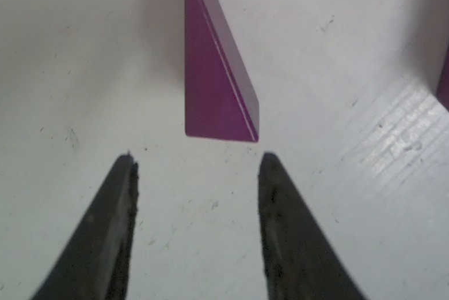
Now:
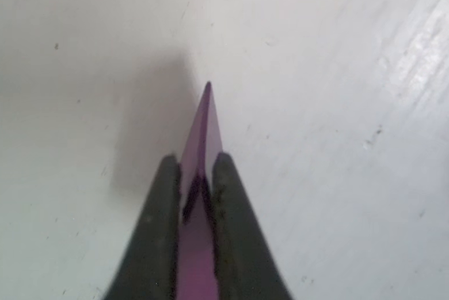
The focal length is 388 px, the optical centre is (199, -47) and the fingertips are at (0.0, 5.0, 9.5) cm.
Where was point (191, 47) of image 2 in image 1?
out of view
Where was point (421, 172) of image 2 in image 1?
[358, 63]
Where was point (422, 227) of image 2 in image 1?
[353, 116]
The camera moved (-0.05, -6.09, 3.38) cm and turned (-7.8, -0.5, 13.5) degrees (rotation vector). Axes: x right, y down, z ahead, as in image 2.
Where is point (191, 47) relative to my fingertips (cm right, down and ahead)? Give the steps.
Match in image 1: out of view, so can't triangulate
Depth by eye ≈ 12.2 cm
Right of the camera ≈ -0.2 cm
Down from the camera ≈ 2.7 cm
Offset = (right, down, depth) - fingertips = (-0.2, 2.7, 12.2) - (0.0, 5.0, 9.5) = (-0.2, -2.3, 2.7) cm
Between the fingers? no
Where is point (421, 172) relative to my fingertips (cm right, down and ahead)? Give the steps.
Match in image 1: (358, 63)
Lens distortion: small
Without the rotation = (358, 63) rotated by (7.8, 0.5, -13.5) degrees = (373, -31)
Shift in y = -31 - 172 = -203 px
Pixels from centre = -31 - (-47) = 16 px
Depth = (focal length · move down - pixels from centre · move ahead) / shift = (388 · (-6.09) - 16 · 3.38) / (-203) = (-2362.92 - 54.08) / (-203) = -2417 / (-203) = 11.9 cm
Right of the camera ≈ 6.8 cm
Down from the camera ≈ 6.3 cm
Offset = (right, down, depth) - fingertips = (6.8, 6.3, 11.9) - (0.0, 5.0, 9.5) = (6.8, 1.3, 2.4) cm
Between the fingers? no
